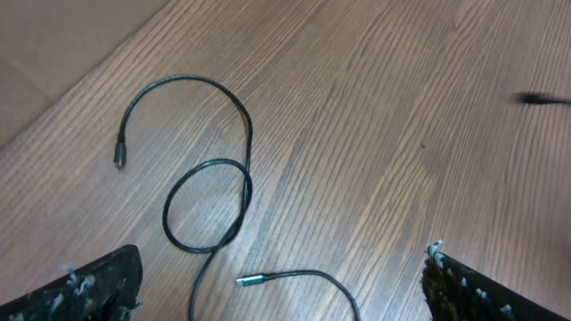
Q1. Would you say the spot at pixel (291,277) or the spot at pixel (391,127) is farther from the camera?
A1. The spot at pixel (391,127)

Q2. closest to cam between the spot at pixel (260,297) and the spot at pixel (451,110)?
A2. The spot at pixel (260,297)

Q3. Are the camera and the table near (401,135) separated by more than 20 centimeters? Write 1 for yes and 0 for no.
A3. 1

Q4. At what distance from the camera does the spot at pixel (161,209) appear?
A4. 31.7 centimeters

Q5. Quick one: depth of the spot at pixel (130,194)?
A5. 31.6 centimeters

